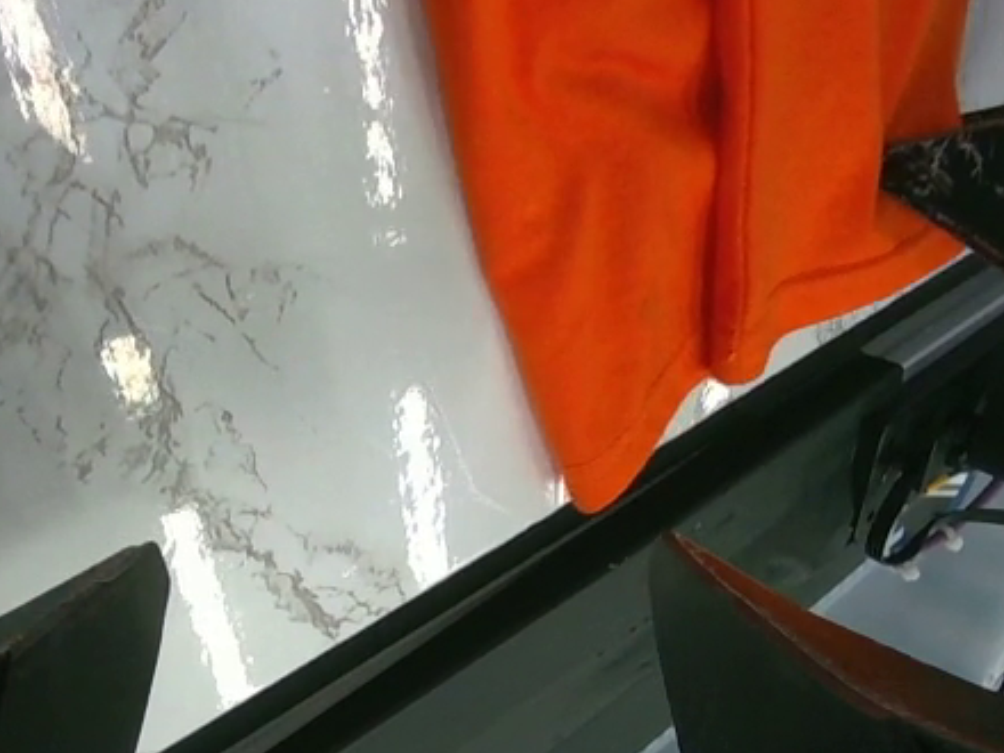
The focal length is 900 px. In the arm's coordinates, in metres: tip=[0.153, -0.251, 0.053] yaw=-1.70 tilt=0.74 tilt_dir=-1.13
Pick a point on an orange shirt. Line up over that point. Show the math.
Orange shirt: pixel (674, 151)
Spot straight below the gripper: (263, 453)
Gap right in the image ≈ 0.101 m
Gap up in the image ≈ 0.049 m
Image right, in the arm's axes = (cos(yaw), sin(yaw)) = (cos(-1.70), sin(-1.70)) = (-0.129, -0.992)
Image up, in the arm's axes = (-sin(yaw), cos(yaw)) = (0.992, -0.129)
Move = gap right × image right + gap up × image up = 0.101 × (-0.129, -0.992) + 0.049 × (0.992, -0.129) = (0.036, -0.107) m
New position = tip + move = (0.153, -0.251) + (0.036, -0.107) = (0.189, -0.358) m
Length of the move = √(0.036² + (-0.107)²) = 0.113 m
Lined up to begin with (within 0.02 m)? 0.113 ≥ 0.02, so no
